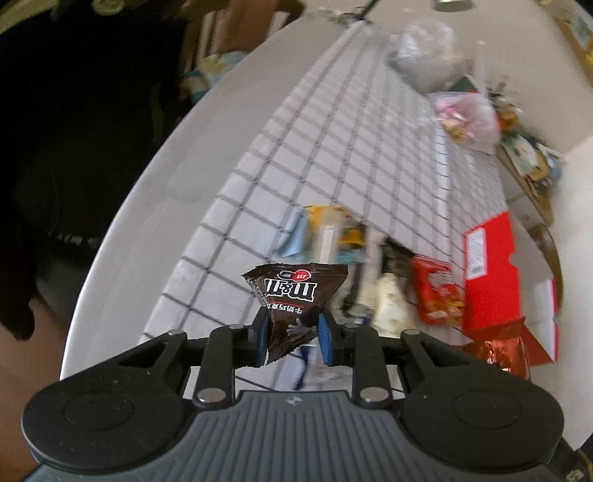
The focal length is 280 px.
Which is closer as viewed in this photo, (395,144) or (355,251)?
(355,251)

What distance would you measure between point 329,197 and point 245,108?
16.4 centimetres

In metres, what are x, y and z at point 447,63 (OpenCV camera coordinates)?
(0.425, -0.508, 0.551)

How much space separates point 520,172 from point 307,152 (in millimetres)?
1058

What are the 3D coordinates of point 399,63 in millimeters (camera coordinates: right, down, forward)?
(300, -523, 620)

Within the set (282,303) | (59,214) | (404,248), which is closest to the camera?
(282,303)

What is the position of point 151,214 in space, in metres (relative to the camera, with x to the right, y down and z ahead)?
(-0.133, -0.030, 0.234)

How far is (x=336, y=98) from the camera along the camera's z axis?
43.4cm

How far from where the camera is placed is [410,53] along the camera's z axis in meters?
0.576

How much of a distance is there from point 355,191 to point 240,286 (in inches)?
8.02

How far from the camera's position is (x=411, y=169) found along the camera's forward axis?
1.479ft

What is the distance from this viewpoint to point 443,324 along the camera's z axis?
13.55 inches

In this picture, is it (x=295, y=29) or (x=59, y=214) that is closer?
(x=59, y=214)

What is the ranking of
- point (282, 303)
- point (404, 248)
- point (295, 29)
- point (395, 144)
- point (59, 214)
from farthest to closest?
1. point (295, 29)
2. point (395, 144)
3. point (59, 214)
4. point (404, 248)
5. point (282, 303)

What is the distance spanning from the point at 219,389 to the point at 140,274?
188 mm

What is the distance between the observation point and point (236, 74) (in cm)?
35.5

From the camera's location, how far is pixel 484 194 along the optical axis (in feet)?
1.956

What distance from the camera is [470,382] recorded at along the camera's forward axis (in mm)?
57

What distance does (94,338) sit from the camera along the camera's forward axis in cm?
17.4

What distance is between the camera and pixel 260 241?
273mm

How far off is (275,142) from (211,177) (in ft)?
0.332

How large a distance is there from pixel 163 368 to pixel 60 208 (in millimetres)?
462

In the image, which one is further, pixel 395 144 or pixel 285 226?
pixel 395 144
